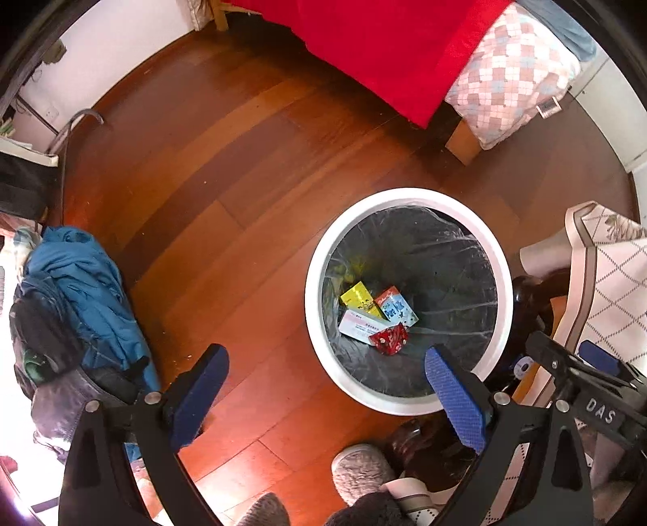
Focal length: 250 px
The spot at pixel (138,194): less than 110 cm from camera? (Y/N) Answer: Y.
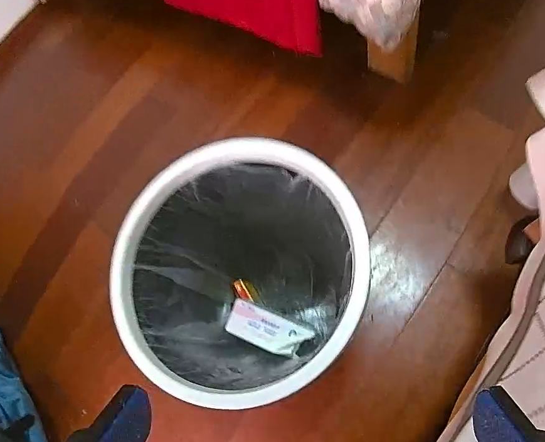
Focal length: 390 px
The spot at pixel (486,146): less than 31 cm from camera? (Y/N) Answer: N.
